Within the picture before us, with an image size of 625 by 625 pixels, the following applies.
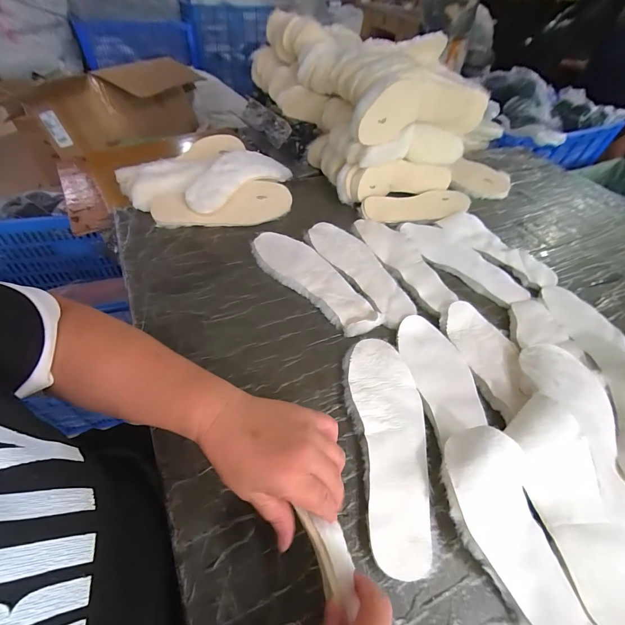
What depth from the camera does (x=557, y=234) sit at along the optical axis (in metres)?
0.716

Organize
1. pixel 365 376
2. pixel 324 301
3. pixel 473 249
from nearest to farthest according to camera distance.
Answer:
pixel 365 376 → pixel 324 301 → pixel 473 249

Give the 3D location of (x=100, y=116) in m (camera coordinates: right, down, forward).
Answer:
(-0.663, -0.614, 0.984)

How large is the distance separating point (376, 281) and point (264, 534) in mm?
404

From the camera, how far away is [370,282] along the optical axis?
1.825ft

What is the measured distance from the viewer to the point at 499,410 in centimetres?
42.8

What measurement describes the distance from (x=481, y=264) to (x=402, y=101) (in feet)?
1.101

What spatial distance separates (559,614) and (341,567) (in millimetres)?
220

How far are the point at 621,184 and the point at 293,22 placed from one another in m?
1.384

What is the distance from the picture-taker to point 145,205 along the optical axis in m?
0.612

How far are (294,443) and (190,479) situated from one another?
16.8 centimetres

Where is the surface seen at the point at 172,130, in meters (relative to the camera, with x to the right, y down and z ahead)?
(-0.466, -0.604, 1.043)

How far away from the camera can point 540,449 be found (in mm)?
355

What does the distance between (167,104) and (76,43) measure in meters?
1.320

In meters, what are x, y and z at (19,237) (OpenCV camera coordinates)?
(-0.875, -0.224, 0.939)

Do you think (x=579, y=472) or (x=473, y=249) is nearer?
(x=579, y=472)

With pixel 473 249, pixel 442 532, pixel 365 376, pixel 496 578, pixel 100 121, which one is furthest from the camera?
pixel 100 121

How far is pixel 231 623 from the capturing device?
0.274 m

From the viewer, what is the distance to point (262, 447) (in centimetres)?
24.8

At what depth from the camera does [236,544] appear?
312 millimetres

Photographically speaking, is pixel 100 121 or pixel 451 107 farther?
pixel 100 121

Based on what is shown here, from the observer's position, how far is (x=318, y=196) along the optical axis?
725 mm

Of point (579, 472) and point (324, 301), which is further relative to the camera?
point (324, 301)
